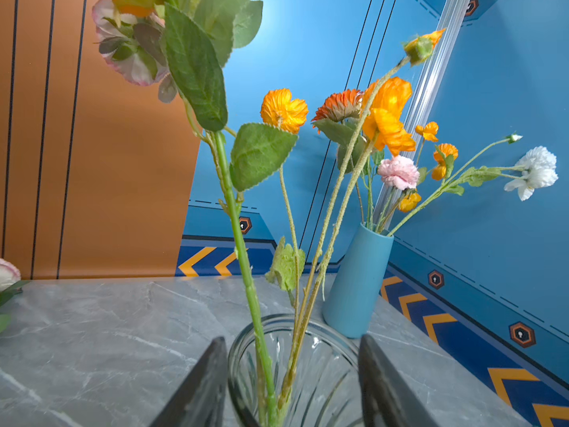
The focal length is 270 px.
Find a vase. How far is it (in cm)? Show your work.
Pixel: (354, 293)
Opposite edges: (336, 274), (380, 288)
Size in pixels = sqrt((380 - 336)**2 + (288 - 274)**2) = 46 px
Actual size ~ 8.9 cm
Distance = focal length * actual size / size in pixels = 270 * 8.9 / 46 = 52.2 cm
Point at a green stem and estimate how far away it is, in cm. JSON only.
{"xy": [259, 333], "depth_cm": 16.8}
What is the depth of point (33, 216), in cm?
45.2
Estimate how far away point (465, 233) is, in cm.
67.3
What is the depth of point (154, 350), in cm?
39.4
